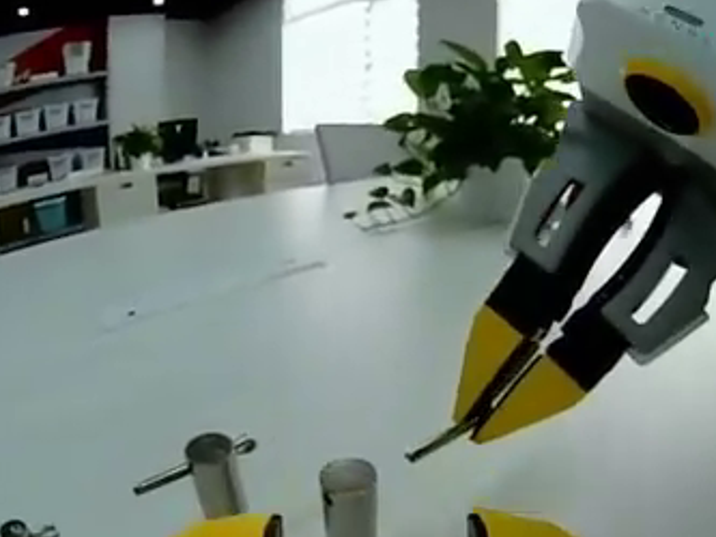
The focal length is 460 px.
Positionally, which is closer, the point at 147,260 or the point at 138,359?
the point at 138,359

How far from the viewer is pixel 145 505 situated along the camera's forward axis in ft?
0.638

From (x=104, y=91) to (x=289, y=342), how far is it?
16.945ft

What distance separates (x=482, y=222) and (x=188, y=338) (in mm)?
627

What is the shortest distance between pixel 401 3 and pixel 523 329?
3.601 m

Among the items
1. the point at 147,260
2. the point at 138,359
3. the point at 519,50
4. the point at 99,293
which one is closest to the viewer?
the point at 138,359

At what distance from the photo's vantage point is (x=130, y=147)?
2.920 meters

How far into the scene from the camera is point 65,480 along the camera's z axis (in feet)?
0.669

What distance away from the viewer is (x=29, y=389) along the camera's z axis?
0.958ft

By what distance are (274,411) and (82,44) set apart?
211.37 inches

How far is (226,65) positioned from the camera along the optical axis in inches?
200.64

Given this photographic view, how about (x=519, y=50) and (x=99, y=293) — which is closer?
(x=99, y=293)

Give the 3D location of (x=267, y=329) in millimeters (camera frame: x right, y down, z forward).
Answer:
(-81, 54, 403)

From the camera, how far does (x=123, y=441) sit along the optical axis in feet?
0.800

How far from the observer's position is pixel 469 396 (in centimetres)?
16.0

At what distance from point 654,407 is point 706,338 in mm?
182

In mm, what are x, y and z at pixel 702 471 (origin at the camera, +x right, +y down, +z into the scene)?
(209, 116, 197)

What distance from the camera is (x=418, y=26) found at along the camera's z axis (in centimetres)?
284.5

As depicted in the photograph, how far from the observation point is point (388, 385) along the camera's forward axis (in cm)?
31.2

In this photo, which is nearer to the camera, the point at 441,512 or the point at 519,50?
the point at 441,512

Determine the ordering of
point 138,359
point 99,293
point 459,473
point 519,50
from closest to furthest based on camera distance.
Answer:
point 459,473, point 138,359, point 99,293, point 519,50

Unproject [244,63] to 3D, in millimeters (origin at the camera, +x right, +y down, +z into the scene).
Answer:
(-1310, -2411, 4819)

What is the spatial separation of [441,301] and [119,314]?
0.343 m
